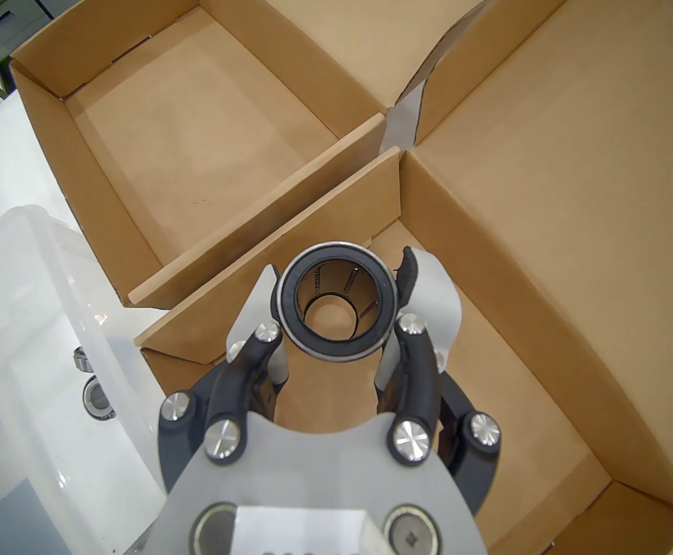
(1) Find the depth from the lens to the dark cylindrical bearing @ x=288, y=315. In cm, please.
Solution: 9.9 cm
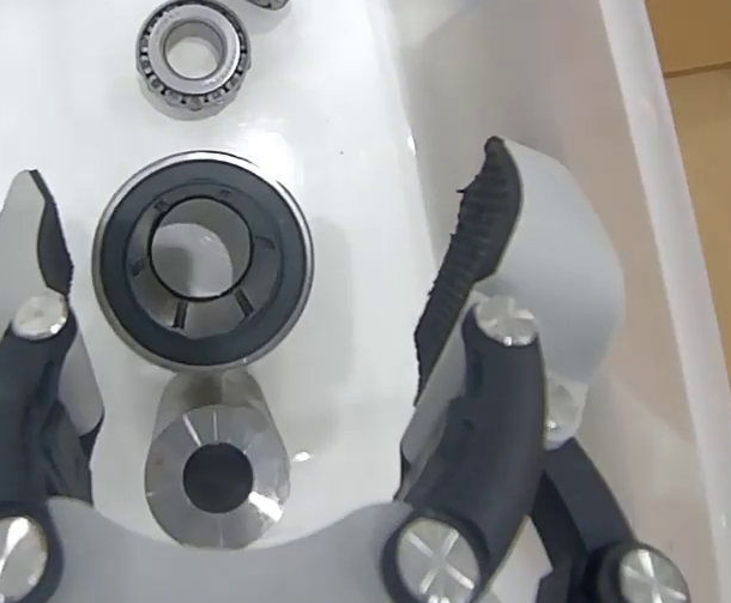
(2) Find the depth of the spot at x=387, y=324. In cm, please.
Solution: 20.9 cm
